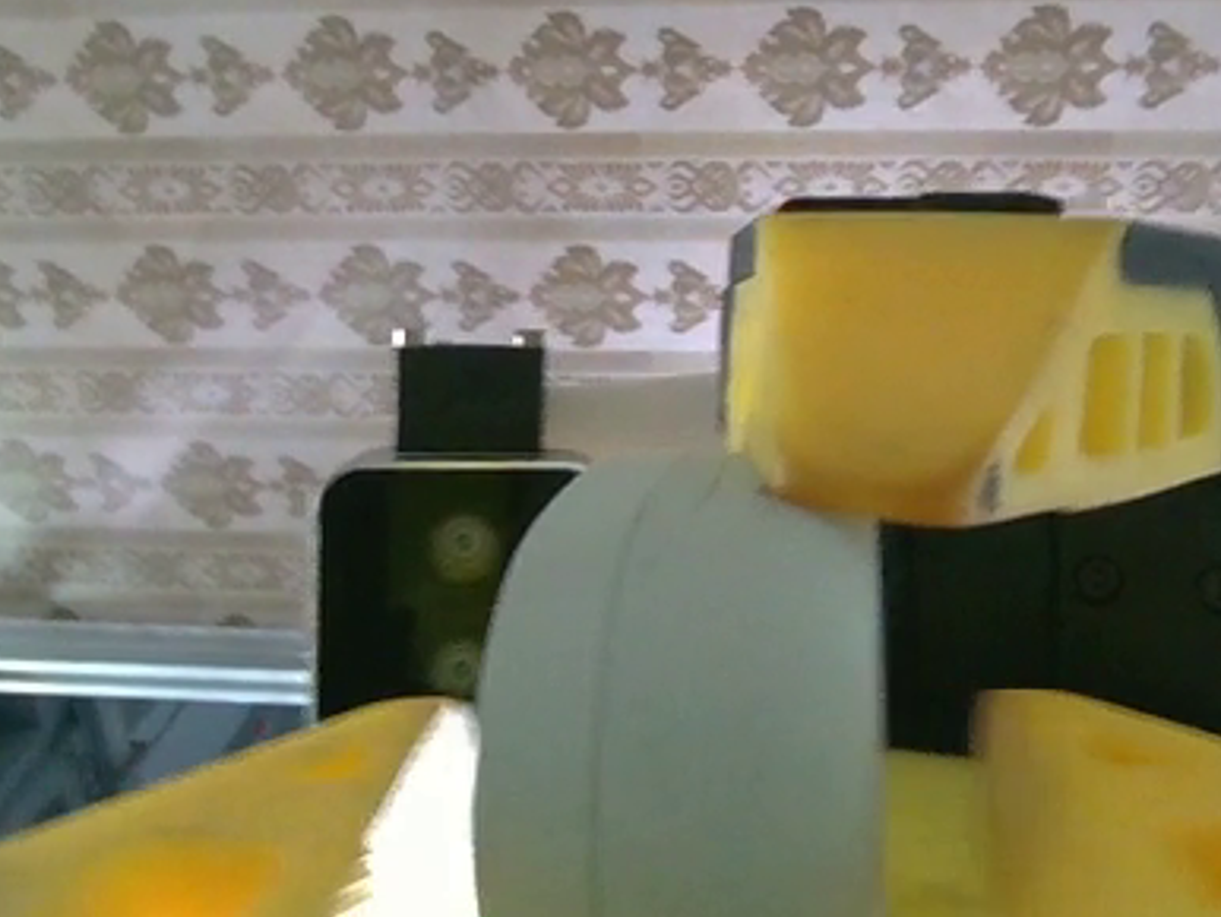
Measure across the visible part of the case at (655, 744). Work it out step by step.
Physical size ≈ 2.8 cm
Endpoints: (479, 744), (884, 744)
Apparent size = 884 - 479 = 405 px
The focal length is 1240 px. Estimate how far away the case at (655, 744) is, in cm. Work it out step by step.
Distance from the camera = focal length × physical size / apparent size = 1240 × 2.8 / 405 = 8.6 cm
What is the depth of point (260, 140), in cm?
75.1
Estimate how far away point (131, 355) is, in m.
0.821
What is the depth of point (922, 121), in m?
0.706
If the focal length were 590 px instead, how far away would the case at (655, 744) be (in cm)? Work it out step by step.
Distance from the camera = focal length × physical size / apparent size = 590 × 2.8 / 405 = 4.1 cm
